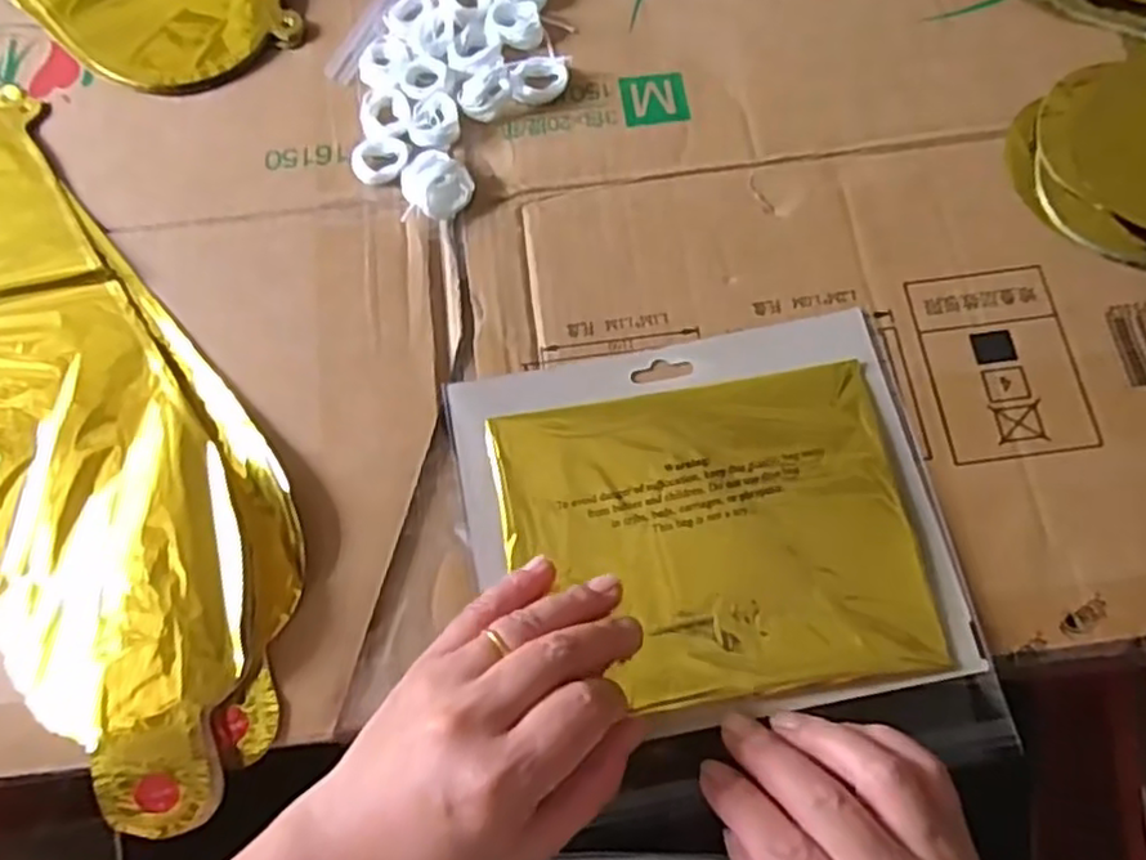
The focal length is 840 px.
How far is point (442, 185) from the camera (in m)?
0.40
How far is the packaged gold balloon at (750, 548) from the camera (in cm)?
35.3
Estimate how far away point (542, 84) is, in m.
0.43
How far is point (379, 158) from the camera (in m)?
0.42
